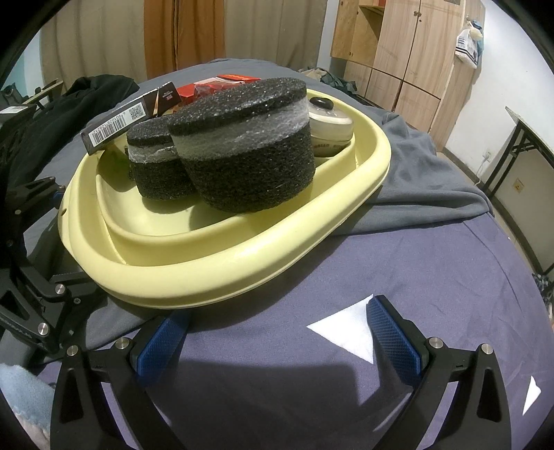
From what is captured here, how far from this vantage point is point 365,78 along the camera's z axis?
3.888 ft

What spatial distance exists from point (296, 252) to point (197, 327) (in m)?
0.07

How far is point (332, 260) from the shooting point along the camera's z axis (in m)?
0.14

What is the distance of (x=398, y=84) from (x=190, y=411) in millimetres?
1823

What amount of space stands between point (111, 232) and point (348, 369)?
161mm

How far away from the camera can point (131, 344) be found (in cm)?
6.7

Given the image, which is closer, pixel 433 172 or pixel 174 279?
pixel 174 279

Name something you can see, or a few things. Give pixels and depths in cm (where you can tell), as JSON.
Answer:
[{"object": "round cream case", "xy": [329, 121]}, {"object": "grey blanket", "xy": [419, 173], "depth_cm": 17.8}, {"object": "blue sheet", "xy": [416, 263], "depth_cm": 13.9}, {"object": "basin", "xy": [215, 273], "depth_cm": 7.3}]

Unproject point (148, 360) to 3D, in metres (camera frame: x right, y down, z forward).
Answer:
(-0.052, 0.048, 0.064)

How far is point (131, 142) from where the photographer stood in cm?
9.7

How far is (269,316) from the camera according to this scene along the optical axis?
4.45 inches

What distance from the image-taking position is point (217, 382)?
0.09m

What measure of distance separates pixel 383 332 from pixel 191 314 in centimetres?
10.7

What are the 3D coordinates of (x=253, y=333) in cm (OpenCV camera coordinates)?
(-1.2, 5.0, 10.7)

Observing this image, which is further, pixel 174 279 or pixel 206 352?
pixel 206 352

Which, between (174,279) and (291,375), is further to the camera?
(291,375)

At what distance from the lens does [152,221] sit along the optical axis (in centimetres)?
13.3

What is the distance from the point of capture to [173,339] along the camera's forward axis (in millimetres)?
88
